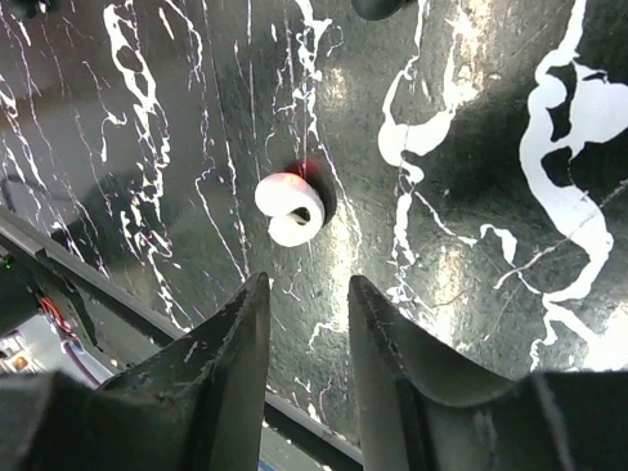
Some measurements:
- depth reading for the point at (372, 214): 162 mm.
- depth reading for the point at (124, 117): 230 mm.
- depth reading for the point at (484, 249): 142 mm.
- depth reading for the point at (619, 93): 100 mm.
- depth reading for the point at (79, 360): 568 mm.
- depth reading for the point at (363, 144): 149 mm.
